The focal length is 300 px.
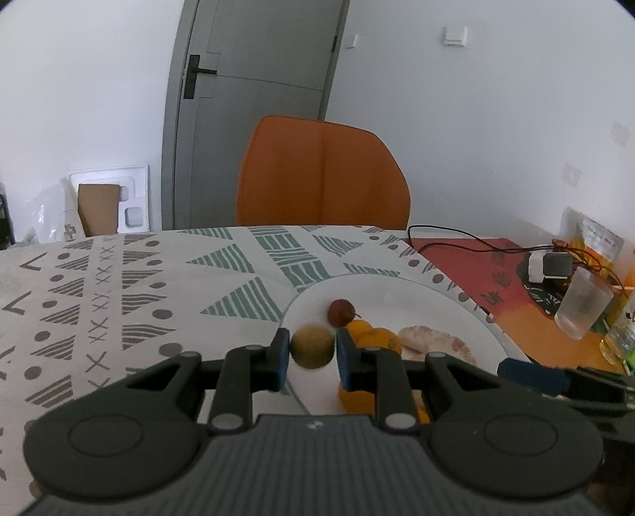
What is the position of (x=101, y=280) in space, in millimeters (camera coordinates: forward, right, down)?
(255, -228, 15)

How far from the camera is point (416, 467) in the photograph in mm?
44

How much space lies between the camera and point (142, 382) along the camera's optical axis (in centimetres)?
7.3

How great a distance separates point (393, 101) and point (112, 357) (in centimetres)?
128.8

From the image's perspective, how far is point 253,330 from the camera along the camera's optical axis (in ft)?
0.818

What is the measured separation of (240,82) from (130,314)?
1.441 metres

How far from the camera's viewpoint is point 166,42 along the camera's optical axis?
0.981 metres

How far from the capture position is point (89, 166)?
3.659 feet

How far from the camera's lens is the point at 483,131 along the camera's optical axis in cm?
75.9

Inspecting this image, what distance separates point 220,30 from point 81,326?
1.509 meters

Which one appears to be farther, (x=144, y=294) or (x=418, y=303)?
(x=418, y=303)

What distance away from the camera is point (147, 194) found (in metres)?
1.339

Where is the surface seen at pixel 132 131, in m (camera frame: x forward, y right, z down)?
(1.148, -0.907, -0.665)

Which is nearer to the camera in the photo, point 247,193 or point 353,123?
point 247,193

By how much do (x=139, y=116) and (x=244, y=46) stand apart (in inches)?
24.69

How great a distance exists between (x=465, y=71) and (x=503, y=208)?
0.496m

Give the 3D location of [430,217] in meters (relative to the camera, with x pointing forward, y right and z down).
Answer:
(1.026, 0.422, -0.178)

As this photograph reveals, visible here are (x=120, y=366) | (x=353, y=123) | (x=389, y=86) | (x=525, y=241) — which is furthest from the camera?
(x=353, y=123)

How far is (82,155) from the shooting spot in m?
1.068

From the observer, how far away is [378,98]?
116.8 centimetres

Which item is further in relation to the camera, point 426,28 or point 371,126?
point 371,126

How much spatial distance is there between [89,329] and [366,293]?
262mm

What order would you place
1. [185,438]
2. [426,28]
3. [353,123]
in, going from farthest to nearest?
[353,123], [426,28], [185,438]
